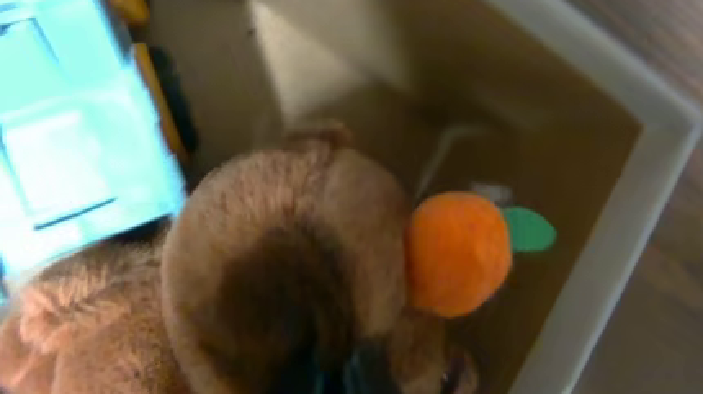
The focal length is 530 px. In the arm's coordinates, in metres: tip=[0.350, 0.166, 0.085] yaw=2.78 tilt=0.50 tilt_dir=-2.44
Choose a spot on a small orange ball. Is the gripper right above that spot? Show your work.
Small orange ball: at (466, 282)
Spot straight below the gripper: (261, 279)
Offset right in the picture ≈ 0.021 m
Offset up in the picture ≈ 0.018 m
Picture right, in the arm's axes = (cos(yaw), sin(yaw)) = (cos(2.78), sin(2.78)) = (-0.935, 0.354)
Picture up, in the arm's axes = (-sin(yaw), cos(yaw)) = (-0.354, -0.935)
Move = offset right × picture right + offset up × picture up = 0.021 × (-0.935, 0.354) + 0.018 × (-0.354, -0.935) = (-0.026, -0.009) m
New position = tip + move = (0.350, 0.166) + (-0.026, -0.009) = (0.324, 0.157) m
Length of the move = √((-0.026)² + (-0.009)²) = 0.028 m
Lined up (within 0.02 m)? 0.028 ≥ 0.02, so no
